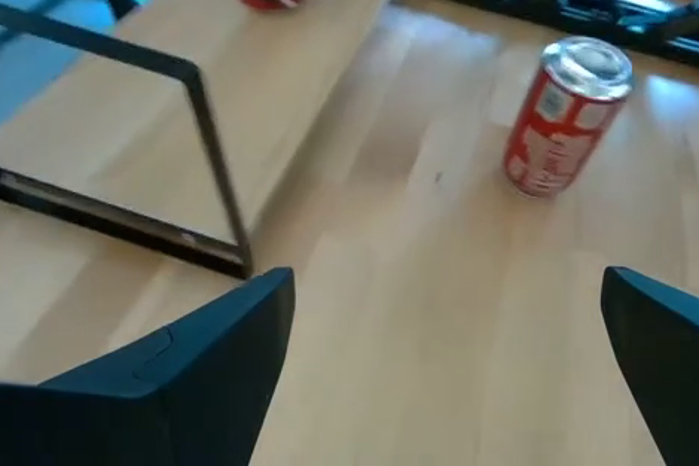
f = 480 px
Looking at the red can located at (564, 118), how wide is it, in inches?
Around 2.4in, I'd say.

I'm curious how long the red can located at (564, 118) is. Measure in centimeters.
It's 12.6cm long.

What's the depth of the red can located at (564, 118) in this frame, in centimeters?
Estimated at 33.0cm.

